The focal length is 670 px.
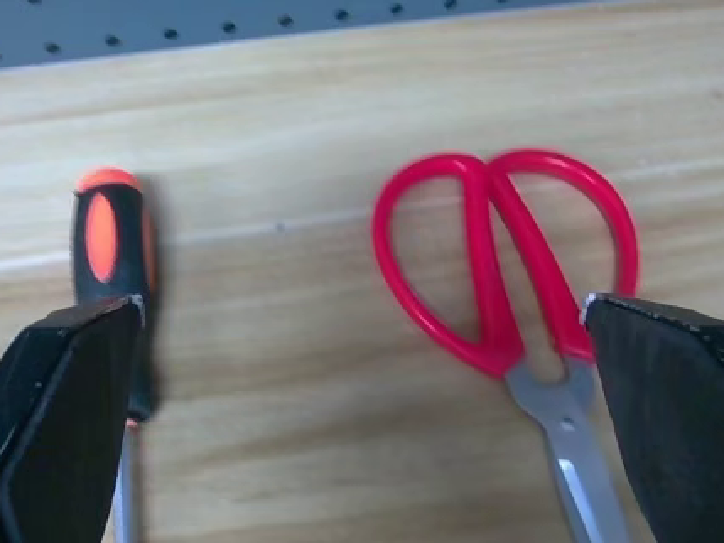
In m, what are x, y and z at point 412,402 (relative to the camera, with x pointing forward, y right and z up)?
(0.201, 0.015, -0.039)

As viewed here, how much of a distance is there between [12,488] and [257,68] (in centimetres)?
23.2

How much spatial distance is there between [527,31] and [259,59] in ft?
0.382

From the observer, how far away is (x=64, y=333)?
77 millimetres

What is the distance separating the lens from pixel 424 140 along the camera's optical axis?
0.832 ft

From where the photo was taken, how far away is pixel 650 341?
0.297 feet

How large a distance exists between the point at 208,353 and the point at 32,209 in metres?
0.087

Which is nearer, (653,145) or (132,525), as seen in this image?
(132,525)

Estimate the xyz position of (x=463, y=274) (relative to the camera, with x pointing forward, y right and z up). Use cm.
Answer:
(22.4, 3.3, -0.1)

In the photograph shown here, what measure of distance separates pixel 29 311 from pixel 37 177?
55mm

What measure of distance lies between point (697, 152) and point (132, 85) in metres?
0.221

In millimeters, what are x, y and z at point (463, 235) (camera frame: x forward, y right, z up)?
(232, 34, 12)

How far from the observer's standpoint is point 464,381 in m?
0.205

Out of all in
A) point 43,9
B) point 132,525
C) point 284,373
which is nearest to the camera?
point 132,525

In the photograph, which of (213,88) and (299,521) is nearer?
(299,521)

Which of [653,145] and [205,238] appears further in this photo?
[653,145]

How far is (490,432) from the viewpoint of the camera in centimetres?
19.8

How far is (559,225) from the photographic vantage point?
237 millimetres

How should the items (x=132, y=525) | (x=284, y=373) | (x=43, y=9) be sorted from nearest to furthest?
(x=132, y=525) < (x=284, y=373) < (x=43, y=9)

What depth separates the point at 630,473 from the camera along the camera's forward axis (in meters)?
0.095

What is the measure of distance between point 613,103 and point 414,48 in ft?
0.273

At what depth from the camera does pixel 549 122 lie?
26.3 cm

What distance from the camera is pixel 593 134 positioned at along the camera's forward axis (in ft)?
0.855
